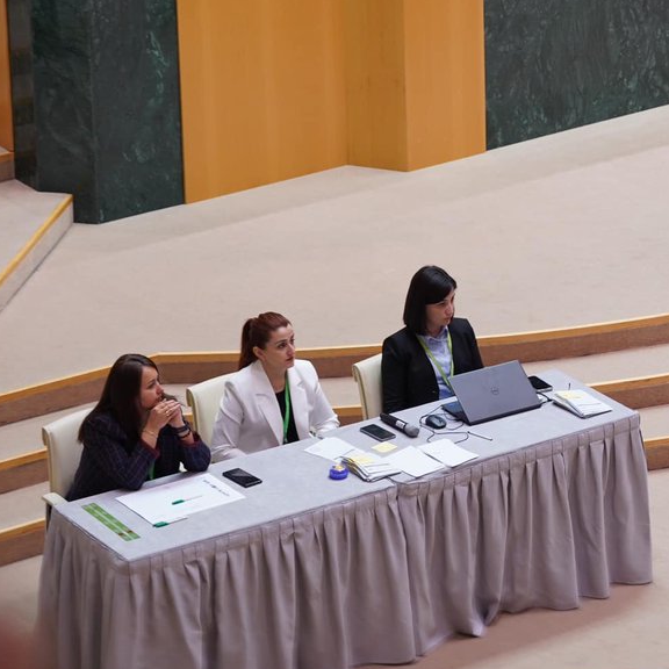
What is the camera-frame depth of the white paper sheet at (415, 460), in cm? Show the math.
Opposite edges: (385, 457), (445, 468)
Physical span across the view ~ 17.1 cm
Span in pixels = sqrt((445 - 385)**2 + (468 - 457)**2) = 61 px
Focal length ~ 3840 px
Distance from the camera = focal length * physical span / span in pixels = 3840 * 17.1 / 61 = 1076.5 cm
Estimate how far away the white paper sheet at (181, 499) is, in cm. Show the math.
Opposite edges: (119, 501), (244, 496)
Physical span across the view ~ 33.2 cm
Span in pixels = sqrt((244 - 119)**2 + (501 - 496)**2) = 125 px
Distance from the camera = focal length * physical span / span in pixels = 3840 * 33.2 / 125 = 1019.9 cm
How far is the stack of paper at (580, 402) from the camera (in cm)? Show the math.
Opposite edges: (548, 395), (612, 410)
Physical span across the view ~ 19.5 cm
Span in pixels = sqrt((612 - 548)**2 + (410 - 395)**2) = 66 px
Distance from the camera = focal length * physical span / span in pixels = 3840 * 19.5 / 66 = 1134.5 cm
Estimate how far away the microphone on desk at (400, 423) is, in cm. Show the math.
Opposite edges: (379, 416), (419, 434)
Physical span across the view ~ 12.6 cm
Span in pixels = sqrt((419 - 379)**2 + (434 - 416)**2) = 44 px
Distance from the camera = focal length * physical span / span in pixels = 3840 * 12.6 / 44 = 1099.6 cm
